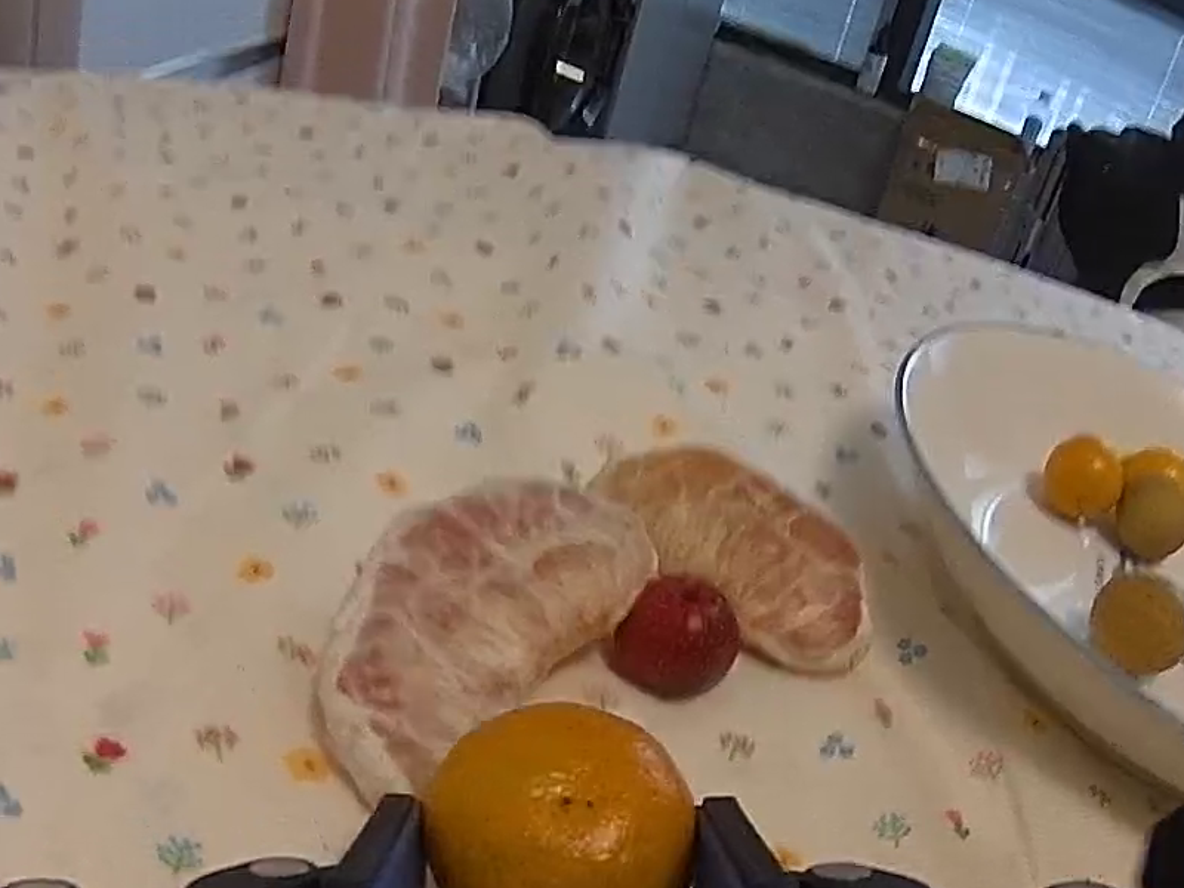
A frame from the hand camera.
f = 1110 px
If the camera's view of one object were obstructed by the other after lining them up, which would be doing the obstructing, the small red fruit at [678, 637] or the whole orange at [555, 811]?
The whole orange.
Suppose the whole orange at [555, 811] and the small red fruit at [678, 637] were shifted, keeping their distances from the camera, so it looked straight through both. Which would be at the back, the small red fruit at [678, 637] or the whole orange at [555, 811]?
The small red fruit.
